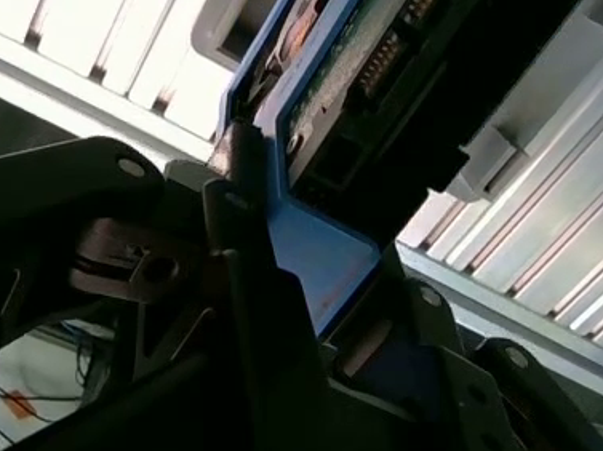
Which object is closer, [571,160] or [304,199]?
[304,199]

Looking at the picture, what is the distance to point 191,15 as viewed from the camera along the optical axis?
0.347m

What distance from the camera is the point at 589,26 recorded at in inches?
14.22

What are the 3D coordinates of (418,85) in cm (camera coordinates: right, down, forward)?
(2.1, -2.5, 11.5)

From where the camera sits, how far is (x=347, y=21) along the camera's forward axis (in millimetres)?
141

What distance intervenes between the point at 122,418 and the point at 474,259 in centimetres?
40.2

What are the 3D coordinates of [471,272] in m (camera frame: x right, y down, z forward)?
(0.117, 0.033, 0.450)

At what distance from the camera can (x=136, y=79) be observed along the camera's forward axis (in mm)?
364

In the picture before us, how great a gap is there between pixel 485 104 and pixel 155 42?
0.277 meters

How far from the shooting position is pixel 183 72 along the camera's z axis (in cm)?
36.3

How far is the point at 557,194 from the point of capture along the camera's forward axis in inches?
16.55

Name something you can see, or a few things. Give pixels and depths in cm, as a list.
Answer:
- disk [375,27]: 12.1 cm

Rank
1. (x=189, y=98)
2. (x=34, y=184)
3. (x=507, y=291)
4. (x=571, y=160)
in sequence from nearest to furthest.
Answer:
(x=34, y=184)
(x=189, y=98)
(x=571, y=160)
(x=507, y=291)

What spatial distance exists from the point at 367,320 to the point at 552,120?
1.008ft

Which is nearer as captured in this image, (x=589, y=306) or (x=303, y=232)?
(x=303, y=232)

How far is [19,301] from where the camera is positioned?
9.1cm

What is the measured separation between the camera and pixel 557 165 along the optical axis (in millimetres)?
409

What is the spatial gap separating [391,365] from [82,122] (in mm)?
311
